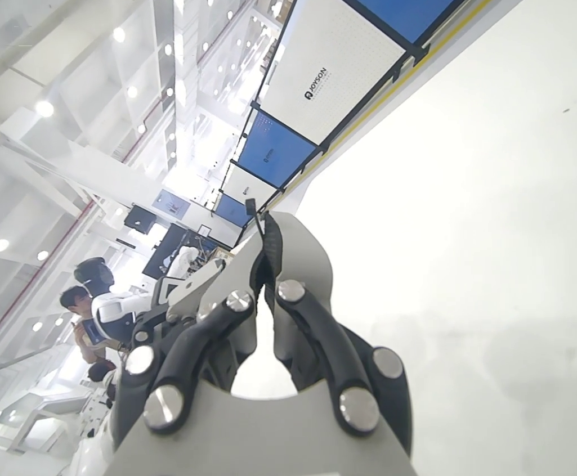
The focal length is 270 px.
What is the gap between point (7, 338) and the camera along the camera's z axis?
453.4 cm

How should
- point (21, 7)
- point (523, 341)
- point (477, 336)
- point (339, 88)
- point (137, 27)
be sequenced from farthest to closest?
1. point (137, 27)
2. point (21, 7)
3. point (339, 88)
4. point (477, 336)
5. point (523, 341)

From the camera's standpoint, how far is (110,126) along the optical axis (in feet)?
17.741

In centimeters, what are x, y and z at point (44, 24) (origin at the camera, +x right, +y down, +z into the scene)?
(-403.7, -354.3, 376.3)

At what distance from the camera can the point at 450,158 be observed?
0.286 meters

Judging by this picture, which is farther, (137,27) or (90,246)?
(90,246)

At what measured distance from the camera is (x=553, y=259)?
0.167 m

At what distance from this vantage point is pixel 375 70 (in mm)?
2222

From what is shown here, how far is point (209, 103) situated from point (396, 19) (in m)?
5.454

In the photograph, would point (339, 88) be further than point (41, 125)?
No

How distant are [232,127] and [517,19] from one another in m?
6.879

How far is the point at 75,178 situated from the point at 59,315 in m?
3.512

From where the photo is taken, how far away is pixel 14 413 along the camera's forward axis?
14.516 ft

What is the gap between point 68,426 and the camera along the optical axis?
4.246 m

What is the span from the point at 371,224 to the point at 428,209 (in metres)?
0.088

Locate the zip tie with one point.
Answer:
(250, 207)

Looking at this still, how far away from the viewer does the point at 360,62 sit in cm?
220.6

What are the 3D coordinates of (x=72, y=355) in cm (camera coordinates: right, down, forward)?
(-489.5, 265.4, 535.4)
